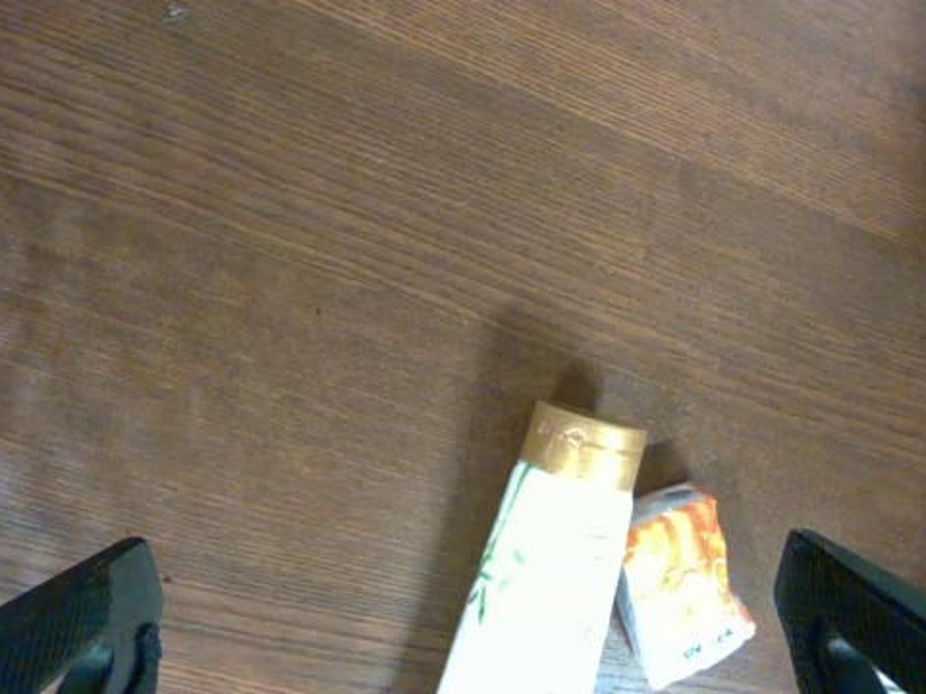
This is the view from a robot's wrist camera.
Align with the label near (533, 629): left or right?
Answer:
right
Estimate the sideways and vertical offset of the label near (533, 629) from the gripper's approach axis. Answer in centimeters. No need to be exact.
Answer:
2 cm right, 13 cm down
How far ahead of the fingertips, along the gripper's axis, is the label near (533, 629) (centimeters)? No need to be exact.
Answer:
10 cm
